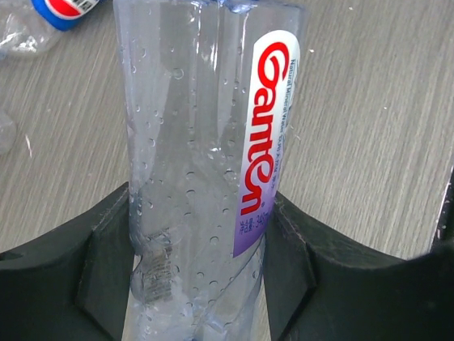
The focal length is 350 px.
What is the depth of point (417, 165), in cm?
27.0
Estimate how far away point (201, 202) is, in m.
0.097
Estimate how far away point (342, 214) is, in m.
0.278
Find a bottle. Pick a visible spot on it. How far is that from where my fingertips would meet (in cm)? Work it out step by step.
Where the fingertips would meet: at (194, 190), depth ≈ 14.9 cm
Bottle: at (206, 114), depth ≈ 8.8 cm
Ahead = object depth − fingertip depth = 8.8 − 14.9 = -6.1 cm
Right of the fingertips ≈ 0.4 cm
Down from the fingertips ≈ -2.7 cm
Distance = √(ahead² + right² + down²) = √((-6.1)² + 0.4² + (-2.7)²) = 6.7 cm
